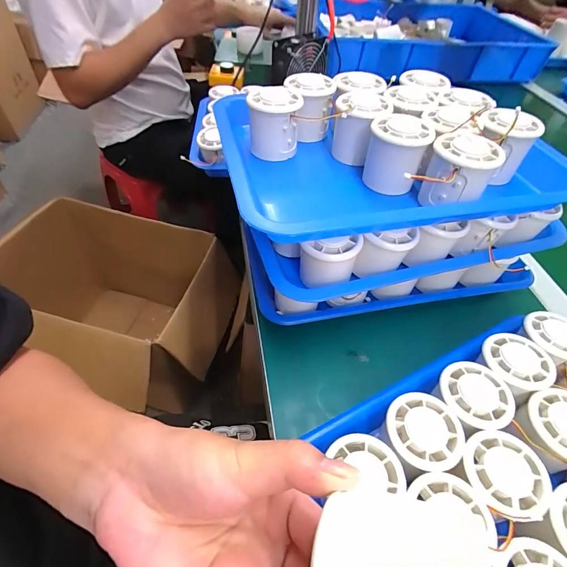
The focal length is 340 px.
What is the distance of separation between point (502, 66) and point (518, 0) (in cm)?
93.4

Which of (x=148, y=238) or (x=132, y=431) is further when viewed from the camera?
(x=148, y=238)

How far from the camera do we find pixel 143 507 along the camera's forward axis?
6.63 inches

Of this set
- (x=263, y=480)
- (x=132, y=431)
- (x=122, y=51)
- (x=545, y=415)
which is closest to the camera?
(x=263, y=480)

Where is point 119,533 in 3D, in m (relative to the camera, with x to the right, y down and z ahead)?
(-0.079, 0.120, 0.164)

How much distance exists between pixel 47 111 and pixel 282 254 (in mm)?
2282

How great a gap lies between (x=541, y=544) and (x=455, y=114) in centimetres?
36.5

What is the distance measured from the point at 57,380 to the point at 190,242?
0.725 meters

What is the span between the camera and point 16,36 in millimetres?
1808

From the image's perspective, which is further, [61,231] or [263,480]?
[61,231]

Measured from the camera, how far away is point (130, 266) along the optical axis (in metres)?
1.062

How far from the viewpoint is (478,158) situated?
0.281m

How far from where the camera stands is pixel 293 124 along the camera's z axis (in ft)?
1.157

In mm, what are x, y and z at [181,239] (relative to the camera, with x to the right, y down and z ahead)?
(-286, -122, 962)

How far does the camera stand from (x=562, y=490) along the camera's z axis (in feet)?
0.789

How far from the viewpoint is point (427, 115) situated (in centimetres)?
34.1

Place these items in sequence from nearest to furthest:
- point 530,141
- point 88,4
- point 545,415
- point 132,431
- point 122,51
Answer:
point 132,431 < point 545,415 < point 530,141 < point 88,4 < point 122,51

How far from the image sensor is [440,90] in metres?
0.386

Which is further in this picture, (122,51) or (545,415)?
(122,51)

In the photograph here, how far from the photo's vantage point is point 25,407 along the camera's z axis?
243mm

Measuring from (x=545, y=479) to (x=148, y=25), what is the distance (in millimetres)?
985

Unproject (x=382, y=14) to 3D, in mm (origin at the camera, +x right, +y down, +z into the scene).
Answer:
(320, -867, 1114)

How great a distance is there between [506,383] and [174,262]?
2.968 ft
